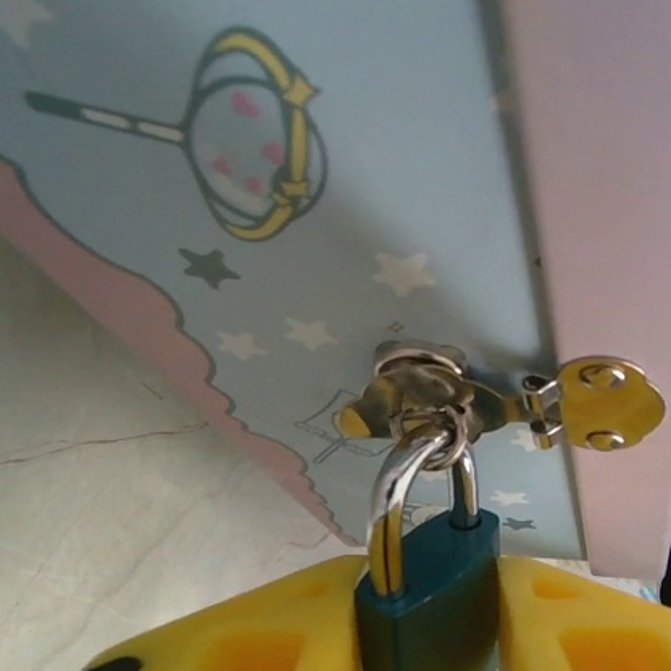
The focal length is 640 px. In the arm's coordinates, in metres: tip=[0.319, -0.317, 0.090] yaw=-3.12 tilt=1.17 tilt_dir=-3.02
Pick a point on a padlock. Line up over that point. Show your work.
Padlock: at (436, 584)
Where the gripper would land: (89, 490)
Offset right in the image ~ -0.010 m (measured in the arm's xy plane; from this camera angle, the point appears right of the landing spot)
Offset up in the image ~ 0.011 m (measured in the arm's xy plane; from this camera angle, the point appears below the landing spot)
Image right, in the arm's axes = (cos(yaw), sin(yaw)) = (cos(-3.12), sin(-3.12)) = (-1.000, -0.022)
Image up, in the arm's axes = (-sin(yaw), cos(yaw)) = (0.022, -1.000)
Move = offset right * image right + offset up * image up = -0.010 * (-1.000, -0.022) + 0.011 * (0.022, -1.000) = (0.010, -0.011) m
New position = tip + move = (0.319, -0.317) + (0.010, -0.011) = (0.329, -0.328) m
Distance to move = sqrt(0.010**2 + (-0.011)**2) = 0.015 m
Lined up to begin with (within 0.02 m)? 0.015 < 0.02, so yes
